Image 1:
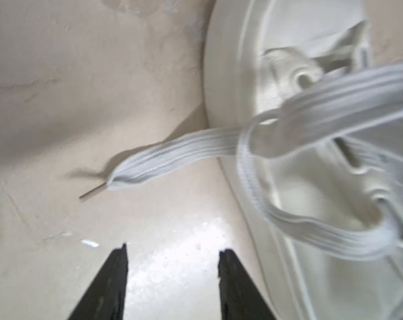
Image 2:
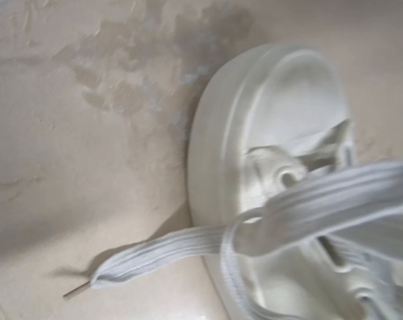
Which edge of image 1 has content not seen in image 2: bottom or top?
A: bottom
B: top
A
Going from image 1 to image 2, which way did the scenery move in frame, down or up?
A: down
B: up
A
